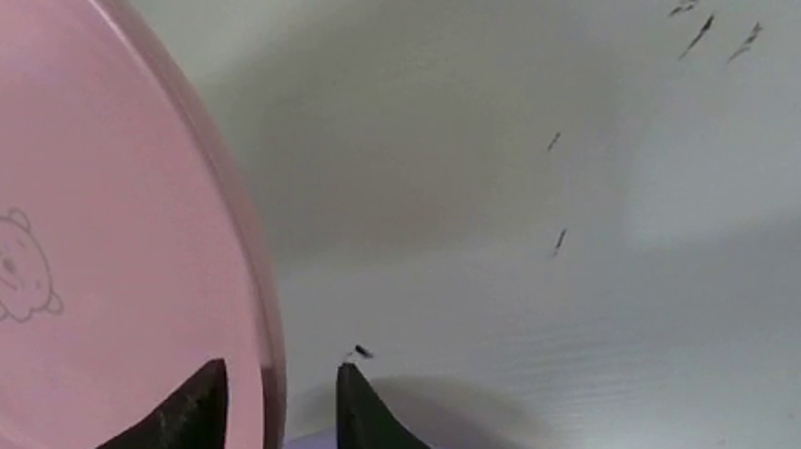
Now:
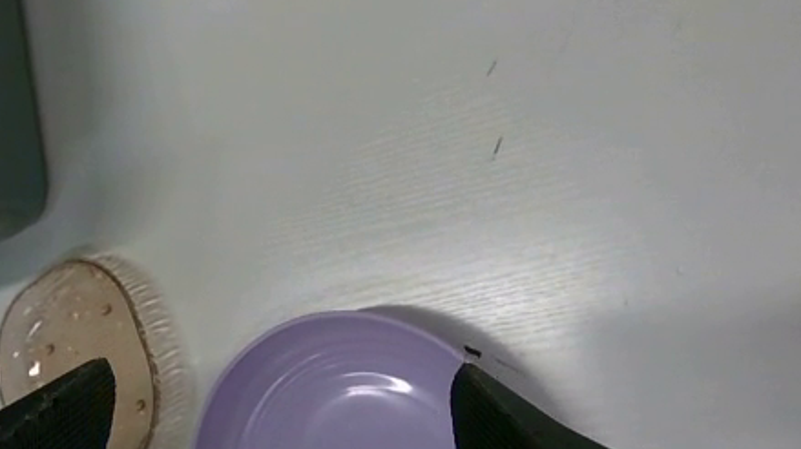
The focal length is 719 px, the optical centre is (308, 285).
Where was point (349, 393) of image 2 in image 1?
out of view
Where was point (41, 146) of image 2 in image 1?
hidden
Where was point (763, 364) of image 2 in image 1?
out of view
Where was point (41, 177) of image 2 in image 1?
hidden
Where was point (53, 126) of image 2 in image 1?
hidden
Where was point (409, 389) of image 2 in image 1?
out of view
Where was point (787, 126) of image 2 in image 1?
out of view
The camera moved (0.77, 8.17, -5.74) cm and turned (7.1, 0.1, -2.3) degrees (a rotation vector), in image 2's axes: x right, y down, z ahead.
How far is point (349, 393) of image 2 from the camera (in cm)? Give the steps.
In image 1: out of view, so can't triangulate
Depth by eye ≈ 35.9 cm
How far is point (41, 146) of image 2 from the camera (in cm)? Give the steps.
In image 1: hidden, so can't triangulate
Depth by eye ≈ 48.0 cm
